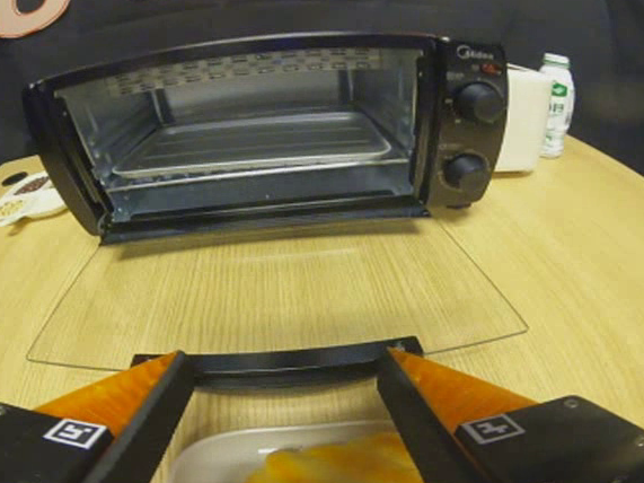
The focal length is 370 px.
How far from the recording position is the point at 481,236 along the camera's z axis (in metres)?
0.304

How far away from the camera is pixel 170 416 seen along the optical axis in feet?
0.380

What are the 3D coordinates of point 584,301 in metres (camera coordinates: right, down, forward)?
(0.208, 0.055, 0.232)

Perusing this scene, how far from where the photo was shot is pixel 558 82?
1.238 feet

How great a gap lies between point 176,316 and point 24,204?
13.89 inches

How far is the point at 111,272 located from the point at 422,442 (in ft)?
0.928

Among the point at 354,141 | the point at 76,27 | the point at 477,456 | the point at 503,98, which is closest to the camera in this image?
the point at 477,456

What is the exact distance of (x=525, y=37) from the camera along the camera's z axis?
643 millimetres

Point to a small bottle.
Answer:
(555, 104)

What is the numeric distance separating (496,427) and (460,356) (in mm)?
136

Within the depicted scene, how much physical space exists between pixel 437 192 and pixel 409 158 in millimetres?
39

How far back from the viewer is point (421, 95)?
0.776 feet

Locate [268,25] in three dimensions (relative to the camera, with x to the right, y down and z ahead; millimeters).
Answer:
(-93, -490, 606)

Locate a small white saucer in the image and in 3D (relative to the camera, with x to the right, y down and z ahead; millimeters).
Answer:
(28, 200), at (-403, -64, 390)

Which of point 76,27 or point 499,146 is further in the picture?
point 76,27

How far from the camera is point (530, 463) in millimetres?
59

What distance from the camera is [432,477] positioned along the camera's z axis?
0.085 metres

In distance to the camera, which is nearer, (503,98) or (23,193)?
(503,98)

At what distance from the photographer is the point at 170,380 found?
0.124 meters
